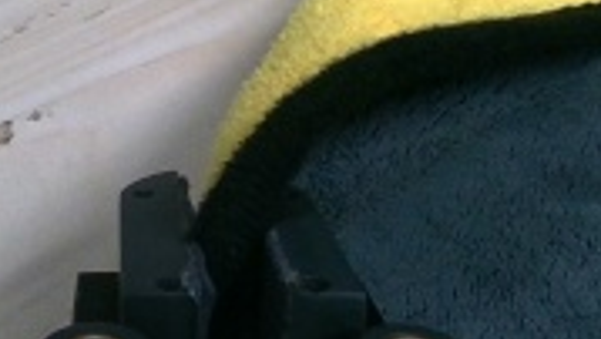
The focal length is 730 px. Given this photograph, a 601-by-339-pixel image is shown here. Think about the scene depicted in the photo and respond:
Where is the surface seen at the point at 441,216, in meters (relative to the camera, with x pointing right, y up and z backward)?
(0.030, -0.011, -0.175)

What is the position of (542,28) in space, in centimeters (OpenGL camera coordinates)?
(5.5, 3.3, -18.9)

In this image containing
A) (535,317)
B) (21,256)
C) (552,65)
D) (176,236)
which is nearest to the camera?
(176,236)

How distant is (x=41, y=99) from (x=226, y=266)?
8.8 centimetres

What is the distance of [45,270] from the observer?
0.141 m

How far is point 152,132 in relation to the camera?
166mm

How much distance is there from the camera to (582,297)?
17.8cm

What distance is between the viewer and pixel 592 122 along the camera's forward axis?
0.670 feet

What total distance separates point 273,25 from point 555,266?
0.293ft

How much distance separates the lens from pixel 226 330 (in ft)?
0.306

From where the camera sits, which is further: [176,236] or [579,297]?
[579,297]

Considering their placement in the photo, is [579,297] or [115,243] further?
[579,297]

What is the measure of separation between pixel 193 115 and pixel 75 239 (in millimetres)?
44

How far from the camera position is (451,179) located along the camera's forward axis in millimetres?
180

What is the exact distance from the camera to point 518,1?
0.633 feet

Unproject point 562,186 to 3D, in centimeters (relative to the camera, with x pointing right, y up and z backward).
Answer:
(6.1, -0.4, -19.2)

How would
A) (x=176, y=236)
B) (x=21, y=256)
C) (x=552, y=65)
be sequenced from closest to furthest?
1. (x=176, y=236)
2. (x=21, y=256)
3. (x=552, y=65)

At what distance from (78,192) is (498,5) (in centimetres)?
11.0

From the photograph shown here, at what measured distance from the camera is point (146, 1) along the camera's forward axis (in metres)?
0.185

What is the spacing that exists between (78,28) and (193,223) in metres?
0.098

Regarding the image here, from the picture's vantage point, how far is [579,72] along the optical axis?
0.205 m

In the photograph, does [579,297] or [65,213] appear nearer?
[65,213]

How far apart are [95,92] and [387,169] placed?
0.226 ft
